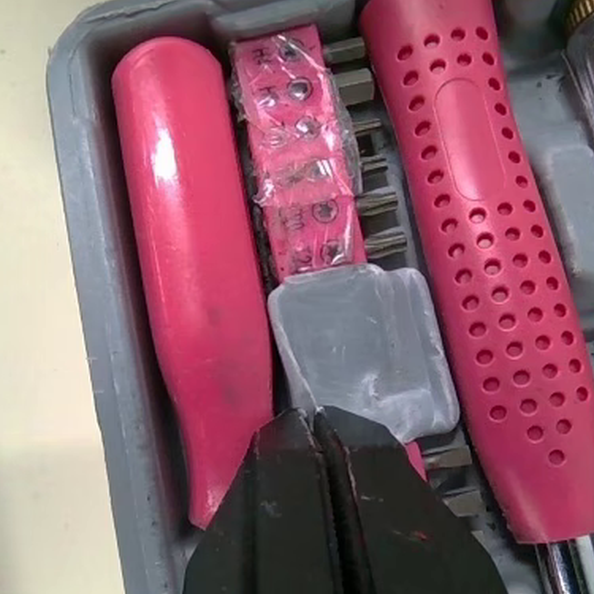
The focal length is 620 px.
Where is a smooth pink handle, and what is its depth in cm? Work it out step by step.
Pixel: (184, 179)
Edge pixels: (144, 289), (256, 270)
Apparent span = sqrt((256 - 144)^2 + (289 - 270)^2) = 114 px
Real span ≈ 1.9 cm
Distance from the camera = focal length * real span / apparent span = 620 * 1.9 / 114 = 10.3 cm
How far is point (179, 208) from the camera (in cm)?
9.8
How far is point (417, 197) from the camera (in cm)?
10.5
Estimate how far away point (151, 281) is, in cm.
10.0
